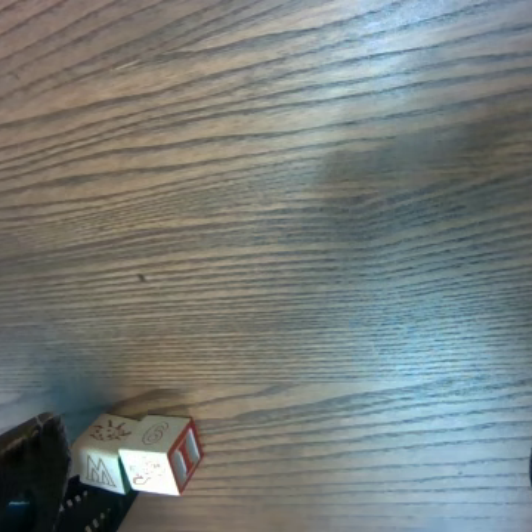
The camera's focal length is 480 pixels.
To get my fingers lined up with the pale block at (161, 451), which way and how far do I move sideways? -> Maybe 0.072 m to the left.
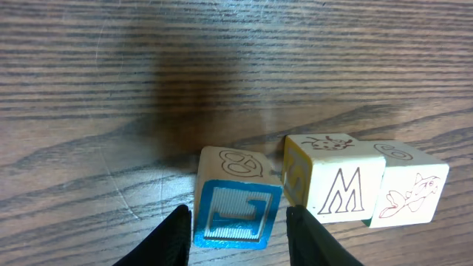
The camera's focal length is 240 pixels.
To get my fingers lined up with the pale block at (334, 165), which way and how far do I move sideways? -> Maybe 0.037 m to the right.
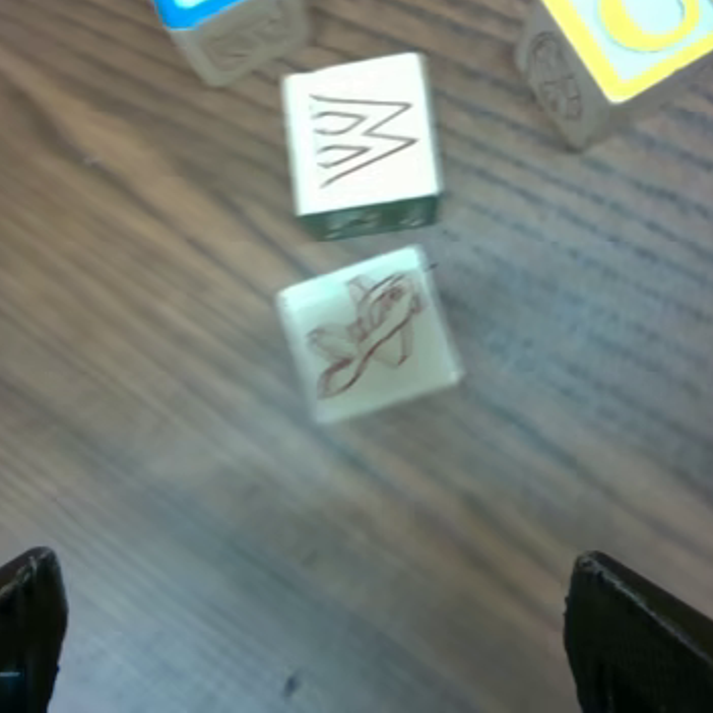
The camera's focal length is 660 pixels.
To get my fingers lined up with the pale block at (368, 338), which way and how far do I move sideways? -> Maybe 0.011 m to the right.
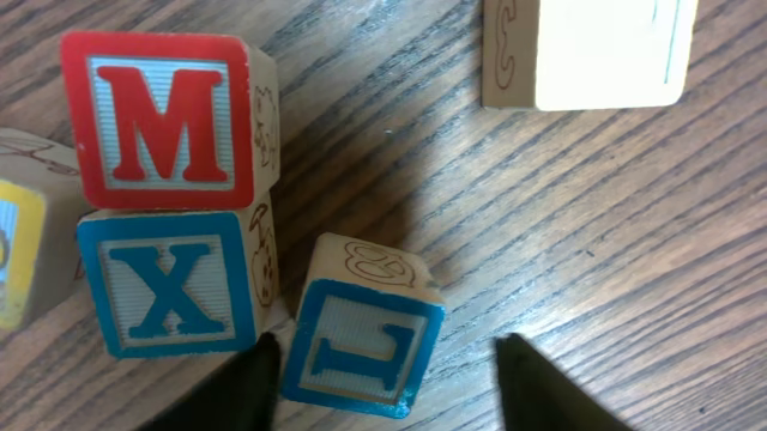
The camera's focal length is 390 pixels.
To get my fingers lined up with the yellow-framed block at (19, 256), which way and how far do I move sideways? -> Maybe 0.064 m to the left.
